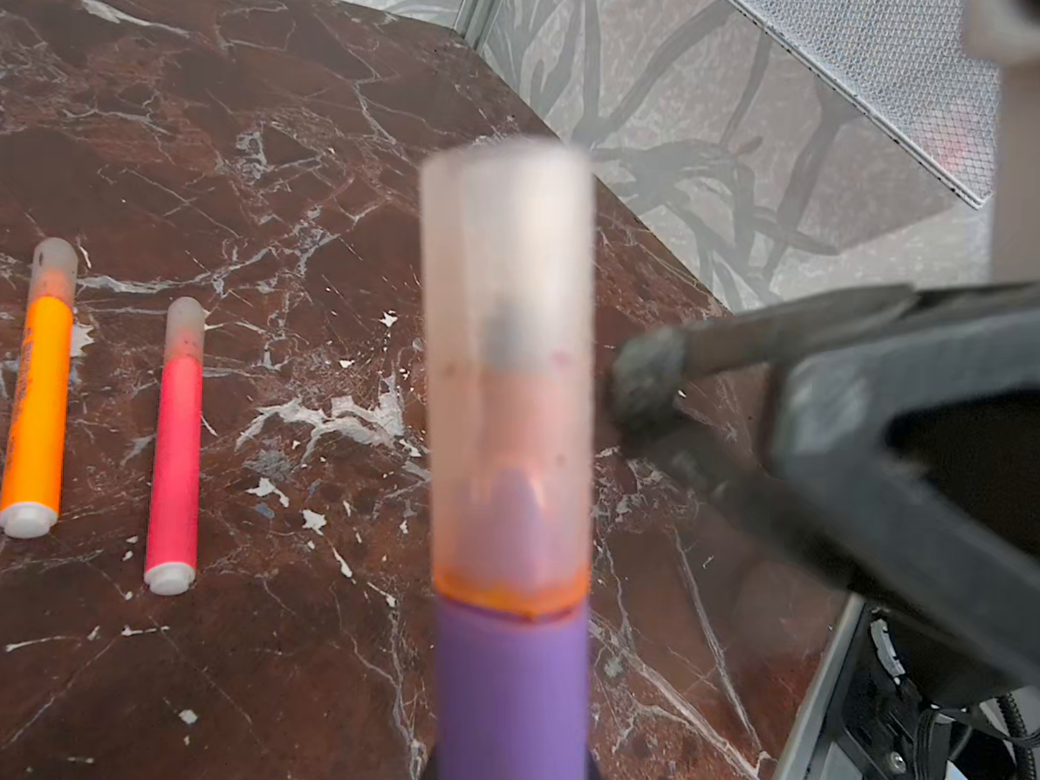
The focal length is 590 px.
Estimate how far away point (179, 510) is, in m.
0.217
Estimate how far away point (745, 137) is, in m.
0.642
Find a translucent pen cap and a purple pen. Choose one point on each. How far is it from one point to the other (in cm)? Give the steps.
Translucent pen cap: at (508, 353), depth ≈ 4.7 cm
Purple pen: at (512, 762), depth ≈ 5.1 cm
Difference in the image plane ≈ 3.3 cm
Depth difference = 5.1 - 4.7 = 0.4 cm
Straight-line distance = sqrt(difference in the image plane^2 + depth difference^2) = sqrt(3.3^2 + 0.4^2) = 3.3 cm
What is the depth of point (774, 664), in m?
0.339
